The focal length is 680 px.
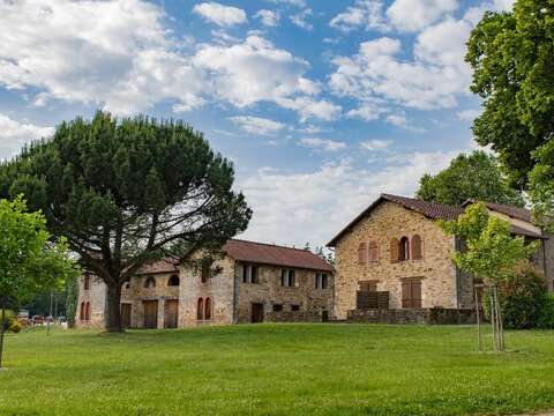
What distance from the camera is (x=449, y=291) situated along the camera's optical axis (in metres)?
37.0

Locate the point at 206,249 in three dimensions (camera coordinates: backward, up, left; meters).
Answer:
(-36.23, -2.19, 3.78)

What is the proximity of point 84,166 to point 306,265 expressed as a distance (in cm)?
2457

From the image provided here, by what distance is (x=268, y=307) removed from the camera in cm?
4759

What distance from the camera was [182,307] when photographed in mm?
49661

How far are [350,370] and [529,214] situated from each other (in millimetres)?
33357

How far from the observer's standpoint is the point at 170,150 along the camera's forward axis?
3197cm

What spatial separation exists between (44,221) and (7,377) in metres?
4.64

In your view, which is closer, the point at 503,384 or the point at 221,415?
the point at 221,415

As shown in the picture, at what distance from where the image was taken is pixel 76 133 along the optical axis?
32159 millimetres

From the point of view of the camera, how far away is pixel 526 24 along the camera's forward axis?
25654mm

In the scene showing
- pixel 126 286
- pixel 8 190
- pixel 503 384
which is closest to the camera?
pixel 503 384

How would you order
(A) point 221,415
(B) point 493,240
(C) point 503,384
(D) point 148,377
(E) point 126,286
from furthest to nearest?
1. (E) point 126,286
2. (B) point 493,240
3. (D) point 148,377
4. (C) point 503,384
5. (A) point 221,415

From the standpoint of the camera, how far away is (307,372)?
13.5 metres

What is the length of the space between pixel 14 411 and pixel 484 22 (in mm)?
25882

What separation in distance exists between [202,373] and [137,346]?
39.2ft

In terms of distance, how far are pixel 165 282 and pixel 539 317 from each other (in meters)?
30.8

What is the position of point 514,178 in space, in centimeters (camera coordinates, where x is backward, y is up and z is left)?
(-2895, 127, -1023)

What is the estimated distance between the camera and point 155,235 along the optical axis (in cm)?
3370

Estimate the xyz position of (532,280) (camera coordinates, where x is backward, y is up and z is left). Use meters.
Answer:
(-28.62, -3.08, -10.91)

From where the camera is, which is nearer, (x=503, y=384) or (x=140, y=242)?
(x=503, y=384)

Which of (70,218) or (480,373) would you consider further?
(70,218)

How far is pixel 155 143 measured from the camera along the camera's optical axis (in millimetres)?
31891
